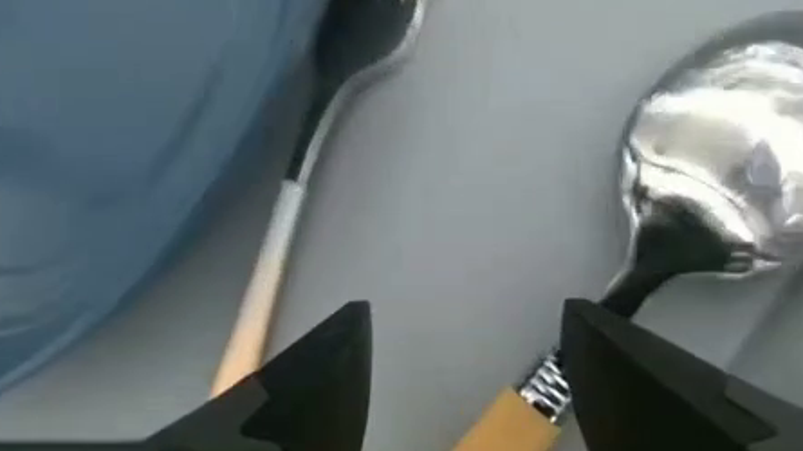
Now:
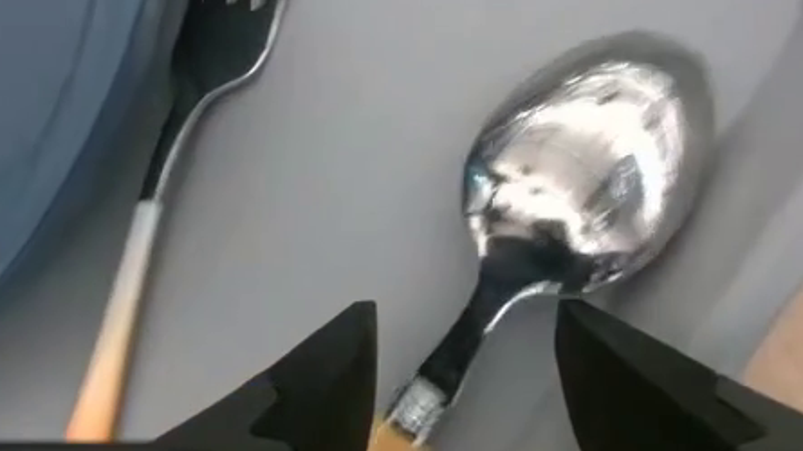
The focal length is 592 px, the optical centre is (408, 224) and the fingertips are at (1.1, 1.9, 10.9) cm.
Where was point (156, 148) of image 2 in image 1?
[301, 131]
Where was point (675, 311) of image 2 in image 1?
out of view
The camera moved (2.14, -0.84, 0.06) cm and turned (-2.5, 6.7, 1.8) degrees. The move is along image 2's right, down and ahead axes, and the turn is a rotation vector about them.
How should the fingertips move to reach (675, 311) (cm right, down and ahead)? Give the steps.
Match in image 1: out of view, so can't triangulate
Depth: about 11.4 cm
Right of the camera = (x - centre x) * depth / focal length = (675 - 408) * 11.4 / 592 = 5.1 cm
Down from the camera = (y - centre y) * depth / focal length = (311 - 224) * 11.4 / 592 = 1.7 cm
From the fingertips = (right, down, depth) - fingertips = (5.1, 1.7, 11.4) - (1.1, 1.9, 10.9) = (4.0, -0.2, 0.5) cm
If I closed now, would that point be between the fingertips? maybe
